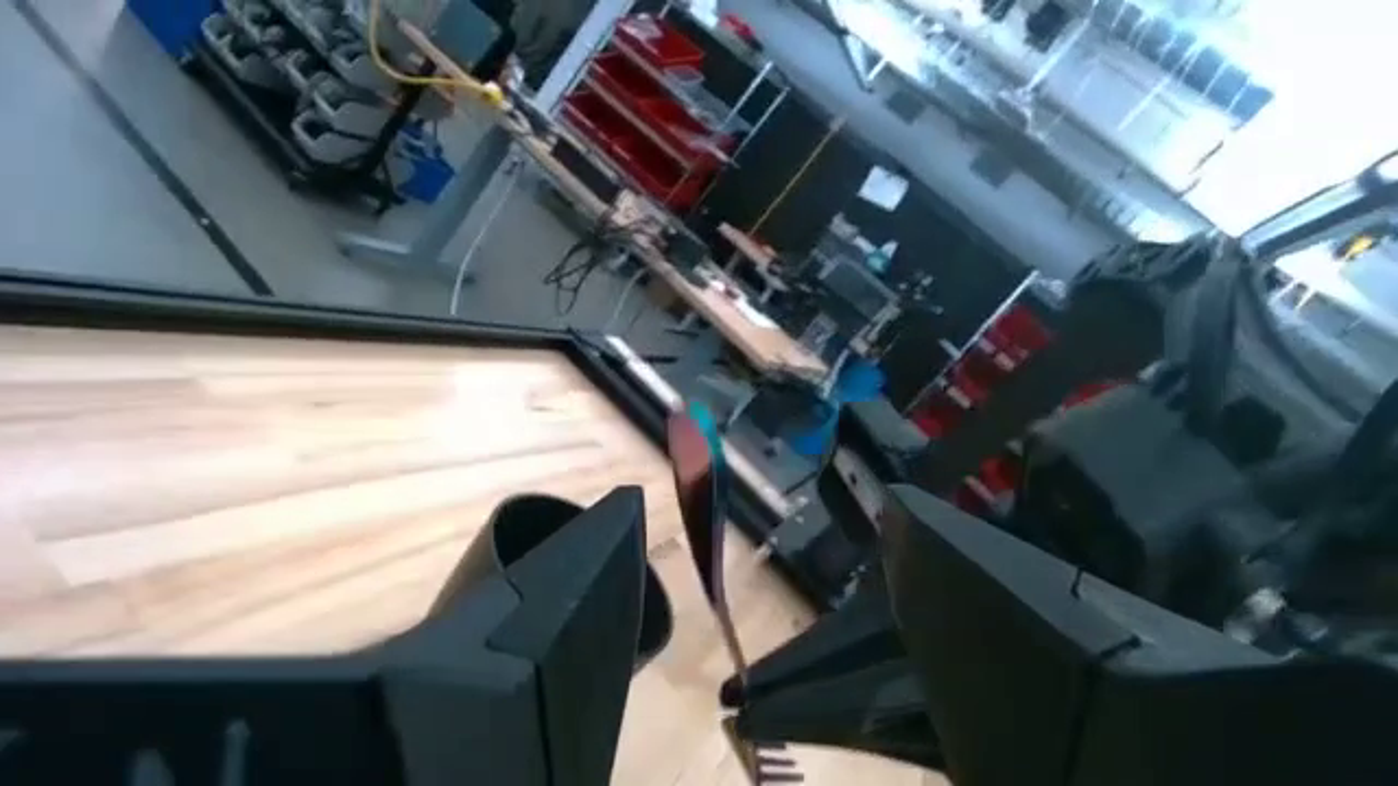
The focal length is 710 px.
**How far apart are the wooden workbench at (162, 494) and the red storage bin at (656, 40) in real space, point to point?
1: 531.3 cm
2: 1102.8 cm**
1: 531.3 cm

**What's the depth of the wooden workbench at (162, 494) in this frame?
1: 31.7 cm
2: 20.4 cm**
1: 31.7 cm

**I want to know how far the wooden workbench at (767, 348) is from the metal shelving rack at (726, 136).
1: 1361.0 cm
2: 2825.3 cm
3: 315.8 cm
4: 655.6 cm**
3: 315.8 cm

